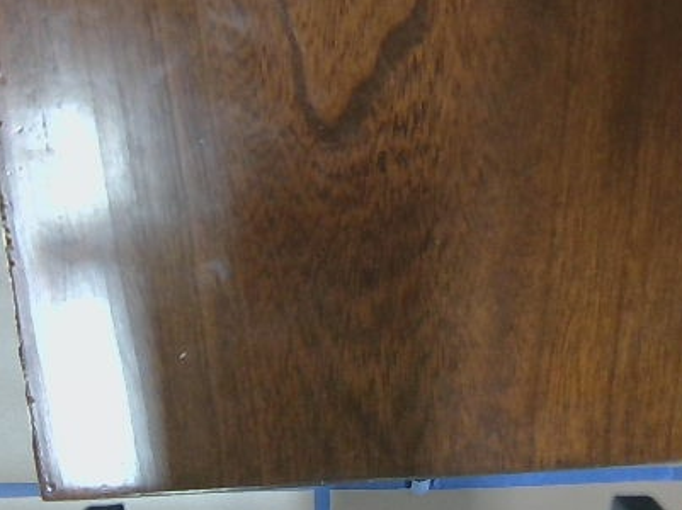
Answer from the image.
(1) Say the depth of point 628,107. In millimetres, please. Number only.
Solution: 243
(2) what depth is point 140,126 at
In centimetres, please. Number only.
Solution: 22.9
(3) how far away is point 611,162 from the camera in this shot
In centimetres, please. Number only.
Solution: 24.7
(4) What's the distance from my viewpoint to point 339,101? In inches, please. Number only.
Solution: 9.2
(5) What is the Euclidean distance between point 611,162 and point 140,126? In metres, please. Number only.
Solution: 0.144
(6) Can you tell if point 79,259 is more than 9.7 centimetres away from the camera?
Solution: Yes
